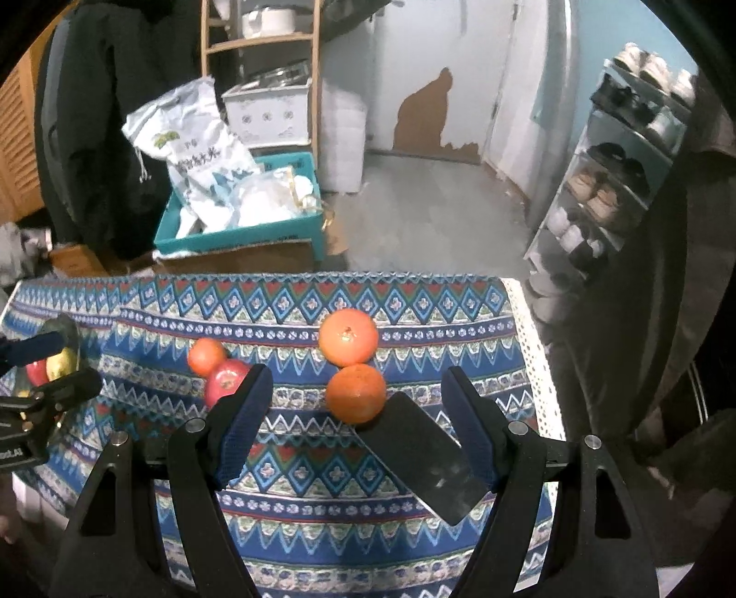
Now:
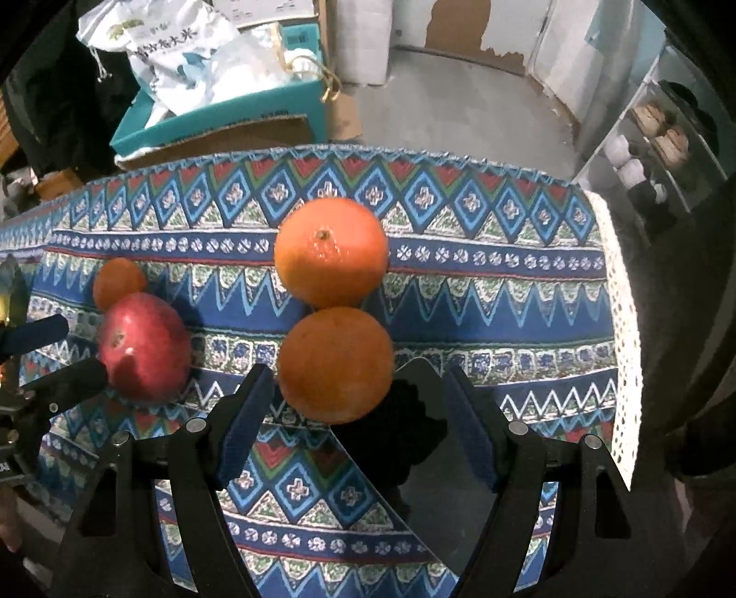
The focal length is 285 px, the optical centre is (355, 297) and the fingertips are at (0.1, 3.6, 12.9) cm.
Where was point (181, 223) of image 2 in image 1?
[246, 319]
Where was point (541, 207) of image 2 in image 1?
[468, 298]
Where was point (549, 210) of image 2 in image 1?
[474, 299]
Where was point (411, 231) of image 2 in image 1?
[389, 324]
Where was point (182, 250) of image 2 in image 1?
[249, 336]
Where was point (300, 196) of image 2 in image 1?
[324, 306]
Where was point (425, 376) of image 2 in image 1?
[404, 401]
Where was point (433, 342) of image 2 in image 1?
[406, 383]
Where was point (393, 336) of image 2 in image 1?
[384, 381]
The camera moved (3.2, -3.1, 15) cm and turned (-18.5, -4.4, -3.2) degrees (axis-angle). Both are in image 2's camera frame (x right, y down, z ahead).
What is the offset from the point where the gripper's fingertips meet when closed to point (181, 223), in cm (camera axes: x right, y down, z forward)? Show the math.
In image 1: (246, 319)
Lens distortion: too large to triangulate
Depth by eye ≈ 19.9 cm
Right of the camera ≈ -14.5 cm
Down from the camera ≈ -6.2 cm
Offset = (right, down, depth) − fingertips = (-14.5, -6.2, 19.9) − (0.1, 3.6, 12.9) = (-14.6, -9.8, 7.0) cm
Between the fingers? no
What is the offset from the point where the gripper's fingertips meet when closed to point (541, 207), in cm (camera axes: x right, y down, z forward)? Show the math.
In image 1: (468, 298)
Lens distortion: too large to triangulate
Depth by eye ≈ 19.3 cm
Right of the camera ≈ 15.6 cm
Down from the camera ≈ -7.6 cm
Offset = (right, down, depth) − fingertips = (15.6, -7.6, 19.3) − (0.1, 3.6, 12.9) = (15.5, -11.2, 6.4) cm
Between the fingers? no
